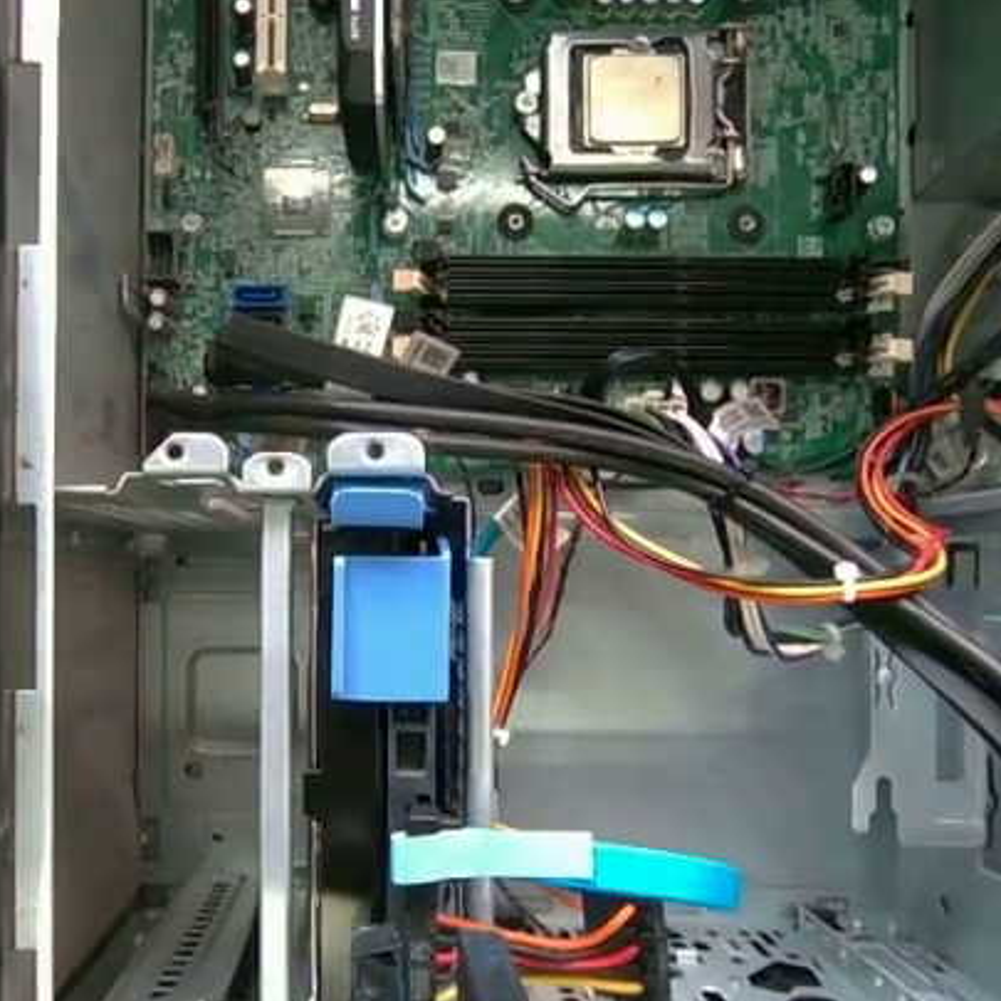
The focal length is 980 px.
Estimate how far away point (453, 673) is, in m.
0.18
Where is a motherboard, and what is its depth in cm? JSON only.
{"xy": [564, 181], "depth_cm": 31.5}
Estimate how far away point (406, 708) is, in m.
0.18
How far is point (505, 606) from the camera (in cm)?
33.2
